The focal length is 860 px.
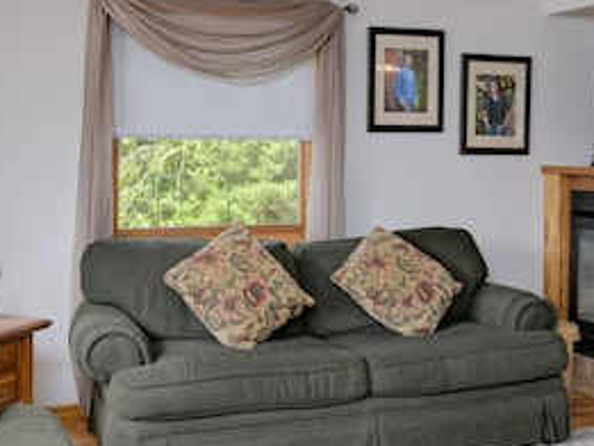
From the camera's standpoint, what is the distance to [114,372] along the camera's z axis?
340 cm

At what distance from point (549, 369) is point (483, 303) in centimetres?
48

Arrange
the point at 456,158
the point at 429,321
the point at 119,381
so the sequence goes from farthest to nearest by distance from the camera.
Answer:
the point at 456,158 → the point at 429,321 → the point at 119,381

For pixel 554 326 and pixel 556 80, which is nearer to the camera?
pixel 554 326

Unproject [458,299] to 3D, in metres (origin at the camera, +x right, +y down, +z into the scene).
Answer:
(0.80, 0.38, 4.38)

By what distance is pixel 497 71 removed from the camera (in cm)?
519

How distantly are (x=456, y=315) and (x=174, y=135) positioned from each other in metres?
1.70

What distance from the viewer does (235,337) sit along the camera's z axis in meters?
3.72

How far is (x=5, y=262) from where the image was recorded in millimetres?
4213

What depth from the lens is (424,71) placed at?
500 cm

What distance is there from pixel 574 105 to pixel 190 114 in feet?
8.17

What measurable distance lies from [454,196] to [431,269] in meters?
1.03

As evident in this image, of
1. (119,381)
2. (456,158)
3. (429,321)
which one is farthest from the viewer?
(456,158)

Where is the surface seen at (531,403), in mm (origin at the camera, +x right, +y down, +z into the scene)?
(1050, 809, 3985)

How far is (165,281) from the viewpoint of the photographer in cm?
391

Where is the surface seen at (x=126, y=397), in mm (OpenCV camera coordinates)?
(-655, 663, 3311)

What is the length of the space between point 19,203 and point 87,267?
0.57m

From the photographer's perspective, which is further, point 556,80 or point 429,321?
point 556,80

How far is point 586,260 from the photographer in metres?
5.24

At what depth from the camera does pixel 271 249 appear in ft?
13.8

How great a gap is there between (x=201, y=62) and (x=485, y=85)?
179 centimetres

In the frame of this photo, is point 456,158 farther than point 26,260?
Yes

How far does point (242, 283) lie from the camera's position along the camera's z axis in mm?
3848
